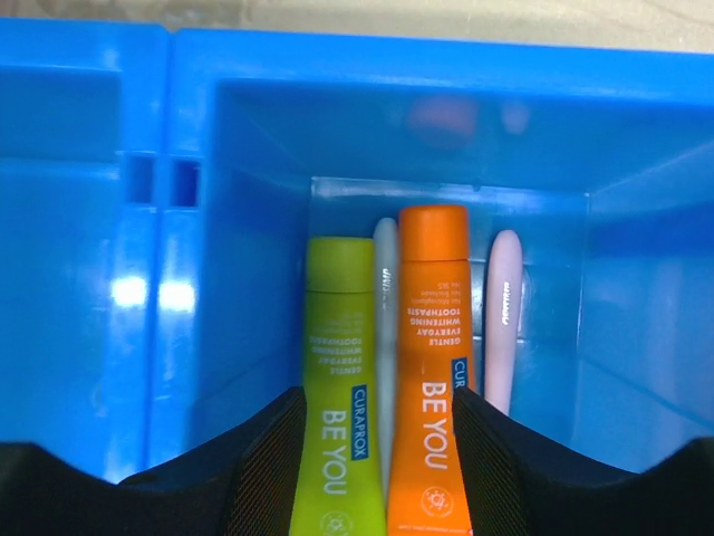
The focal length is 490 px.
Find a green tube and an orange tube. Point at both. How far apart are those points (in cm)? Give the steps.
Green tube: pixel (340, 499), depth: about 19.9 cm
Orange tube: pixel (435, 321), depth: about 19.0 cm
Gap across the image: about 8.4 cm
Depth gap = 19.9 - 19.0 = 0.9 cm
Distance = sqrt(gap across the image^2 + depth gap^2) = sqrt(8.4^2 + 0.9^2) = 8.4 cm
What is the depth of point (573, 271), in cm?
21.7
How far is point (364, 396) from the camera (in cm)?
19.5
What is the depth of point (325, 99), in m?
0.123
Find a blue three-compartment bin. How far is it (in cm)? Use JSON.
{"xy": [136, 156], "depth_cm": 11.3}
